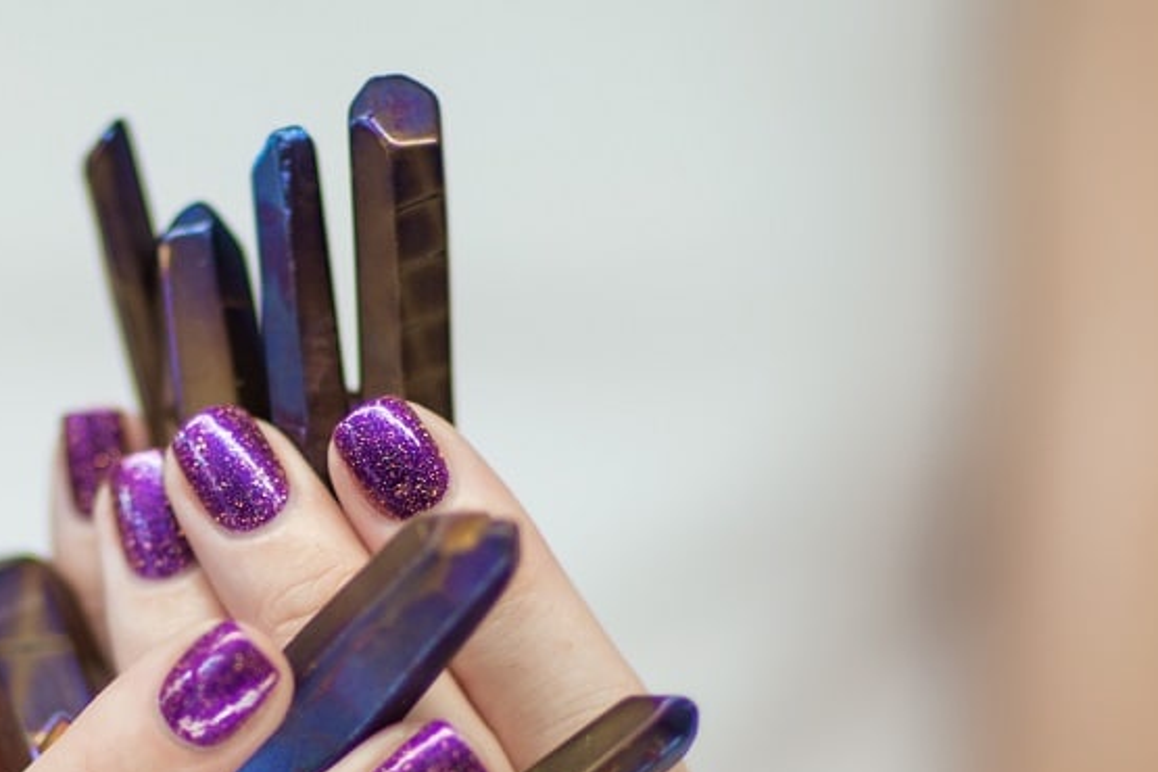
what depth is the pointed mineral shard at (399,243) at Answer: 51.1 cm
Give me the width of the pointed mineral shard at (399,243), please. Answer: 1.6 cm
